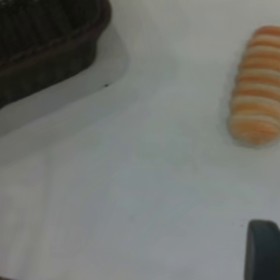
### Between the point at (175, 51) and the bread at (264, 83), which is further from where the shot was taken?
point at (175, 51)

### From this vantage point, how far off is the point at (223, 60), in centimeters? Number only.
52.1

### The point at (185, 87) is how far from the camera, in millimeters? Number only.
511

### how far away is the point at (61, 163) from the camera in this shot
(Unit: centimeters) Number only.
48.9

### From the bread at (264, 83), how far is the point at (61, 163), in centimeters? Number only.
24.1

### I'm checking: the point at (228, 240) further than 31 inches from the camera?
No

